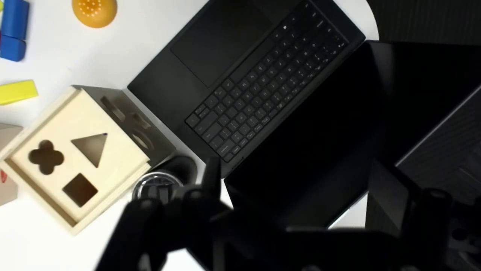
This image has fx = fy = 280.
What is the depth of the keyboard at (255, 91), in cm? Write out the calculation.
Actual size ≈ 28.3 cm
Opposite edges: (206, 142), (327, 20)
Size in the image = √((327 - 206)² + (142 - 20)²) = 172 px
Depth = focal length × actual size / size in the image = 280 × 28.3 / 172 = 46.1 cm
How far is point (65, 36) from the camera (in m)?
0.46
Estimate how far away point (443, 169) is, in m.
1.37
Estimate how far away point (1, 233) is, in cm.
49.7
